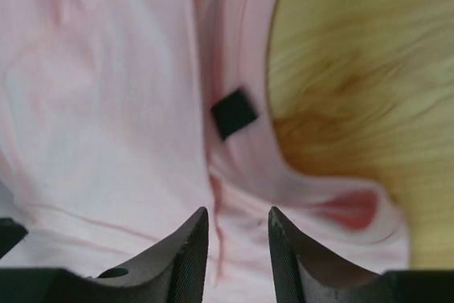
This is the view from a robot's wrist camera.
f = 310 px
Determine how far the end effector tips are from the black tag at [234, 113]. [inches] Roughly 1.9 inches
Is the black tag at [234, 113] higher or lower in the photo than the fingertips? Higher
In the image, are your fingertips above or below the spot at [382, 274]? Above
